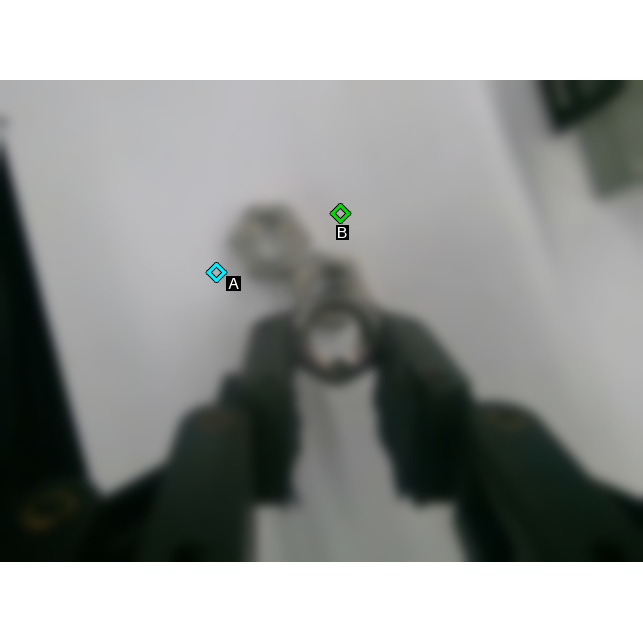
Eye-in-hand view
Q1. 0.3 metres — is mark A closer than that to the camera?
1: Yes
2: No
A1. 1

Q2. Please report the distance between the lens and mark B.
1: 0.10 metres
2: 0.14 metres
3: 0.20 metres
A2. 2

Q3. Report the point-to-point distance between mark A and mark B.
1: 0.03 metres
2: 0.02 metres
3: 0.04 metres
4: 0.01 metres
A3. 3

